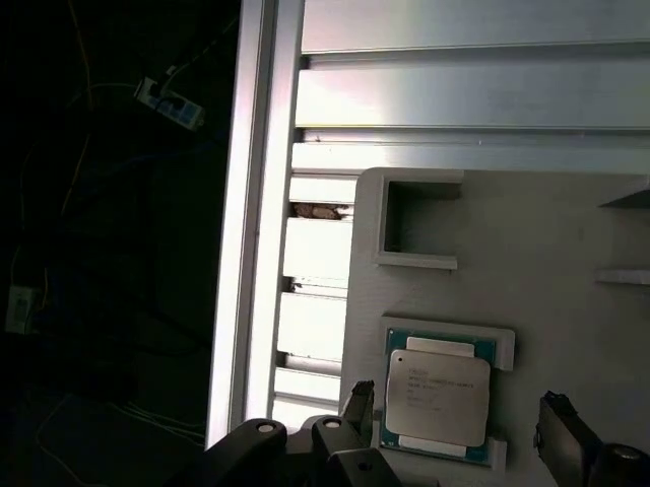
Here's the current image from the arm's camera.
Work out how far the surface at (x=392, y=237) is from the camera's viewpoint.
approximately 178 mm
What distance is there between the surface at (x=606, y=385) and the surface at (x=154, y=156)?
approximately 1158 mm
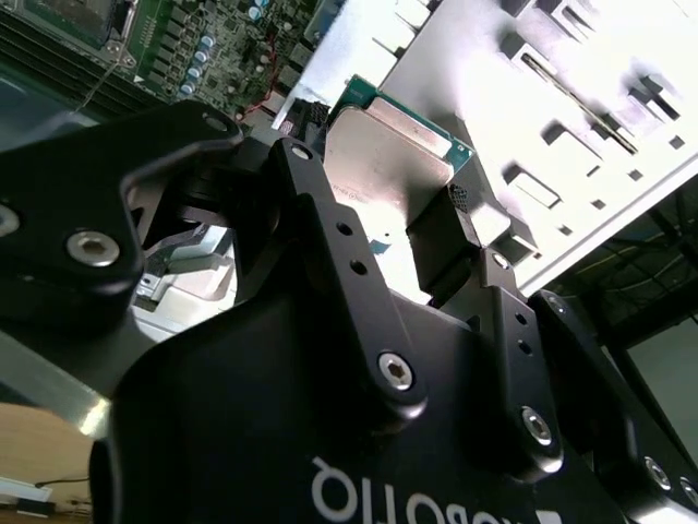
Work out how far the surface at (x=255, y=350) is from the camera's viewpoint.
approximately 69 mm
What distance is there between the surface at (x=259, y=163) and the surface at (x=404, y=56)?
approximately 265 mm
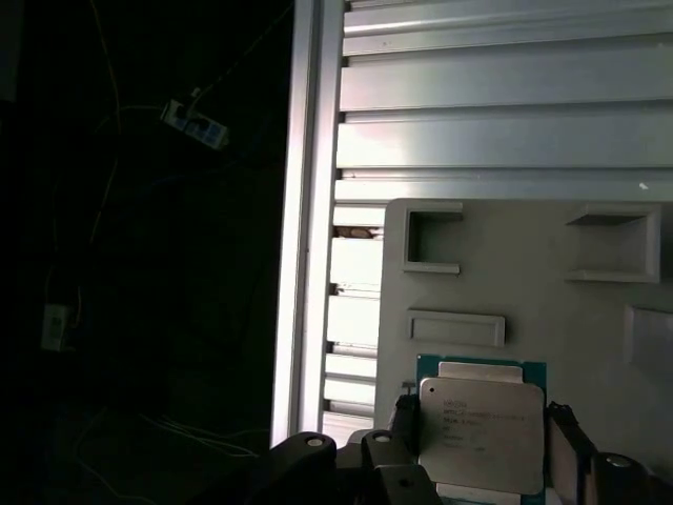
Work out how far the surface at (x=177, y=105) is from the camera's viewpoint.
approximately 1184 mm
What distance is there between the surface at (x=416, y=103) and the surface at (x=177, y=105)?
approximately 1094 mm
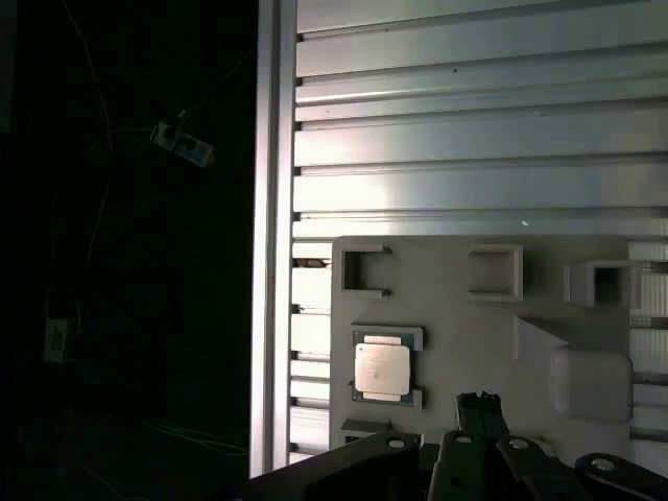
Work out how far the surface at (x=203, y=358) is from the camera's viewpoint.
approximately 1250 mm
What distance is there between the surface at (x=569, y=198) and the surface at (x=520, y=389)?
approximately 144 mm
